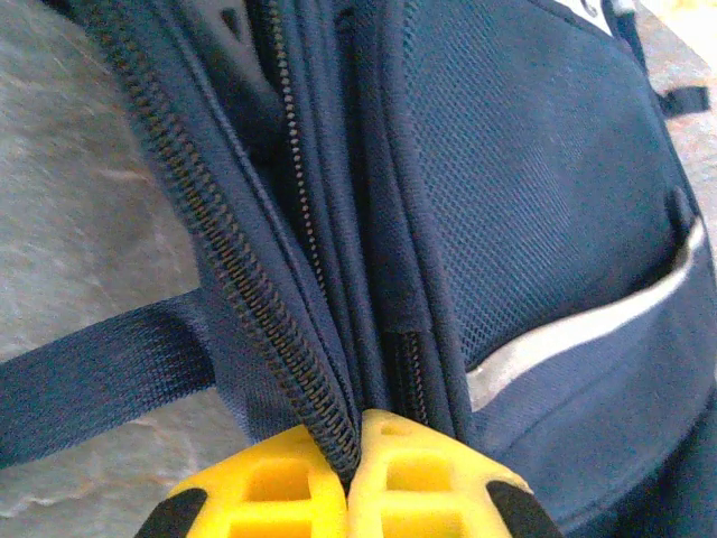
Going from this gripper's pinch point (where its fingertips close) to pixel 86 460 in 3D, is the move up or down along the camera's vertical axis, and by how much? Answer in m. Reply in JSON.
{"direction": "down", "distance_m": 0.021}

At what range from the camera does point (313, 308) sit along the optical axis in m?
0.080

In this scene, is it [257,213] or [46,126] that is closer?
[257,213]

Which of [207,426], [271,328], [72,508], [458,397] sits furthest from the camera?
[207,426]

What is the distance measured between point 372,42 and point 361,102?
1.8 cm

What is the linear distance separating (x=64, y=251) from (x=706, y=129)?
1.874 ft

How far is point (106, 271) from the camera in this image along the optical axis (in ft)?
0.462

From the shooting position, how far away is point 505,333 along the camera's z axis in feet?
0.460

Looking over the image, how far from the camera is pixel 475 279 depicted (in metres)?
0.135

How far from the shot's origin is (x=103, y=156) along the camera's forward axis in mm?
147

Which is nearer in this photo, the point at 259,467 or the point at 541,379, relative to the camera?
the point at 259,467

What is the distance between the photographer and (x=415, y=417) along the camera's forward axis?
0.098m

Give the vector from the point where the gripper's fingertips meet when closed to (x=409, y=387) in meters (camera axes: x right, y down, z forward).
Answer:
(0.011, -0.009, 0.005)

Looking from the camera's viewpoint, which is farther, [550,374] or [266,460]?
[550,374]

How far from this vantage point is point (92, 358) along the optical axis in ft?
0.414

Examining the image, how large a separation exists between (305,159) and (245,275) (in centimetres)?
3.5

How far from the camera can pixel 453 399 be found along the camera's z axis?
0.099 m

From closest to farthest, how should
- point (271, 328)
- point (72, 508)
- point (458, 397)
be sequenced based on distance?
point (271, 328), point (458, 397), point (72, 508)

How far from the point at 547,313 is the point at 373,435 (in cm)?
10.0

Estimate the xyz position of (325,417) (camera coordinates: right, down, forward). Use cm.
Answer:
(-0.4, 2.4, 7.0)

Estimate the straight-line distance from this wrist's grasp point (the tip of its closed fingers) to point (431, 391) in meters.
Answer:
0.018

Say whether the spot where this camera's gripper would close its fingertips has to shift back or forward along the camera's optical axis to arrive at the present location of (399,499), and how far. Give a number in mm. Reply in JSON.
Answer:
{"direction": "back", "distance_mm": 34}

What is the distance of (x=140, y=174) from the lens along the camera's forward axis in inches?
5.97

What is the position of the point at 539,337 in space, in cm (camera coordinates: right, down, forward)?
(6.3, 2.3, 14.9)

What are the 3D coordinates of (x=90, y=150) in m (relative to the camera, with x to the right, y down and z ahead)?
(-0.087, -0.040, 0.145)

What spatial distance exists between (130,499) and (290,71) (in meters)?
0.130
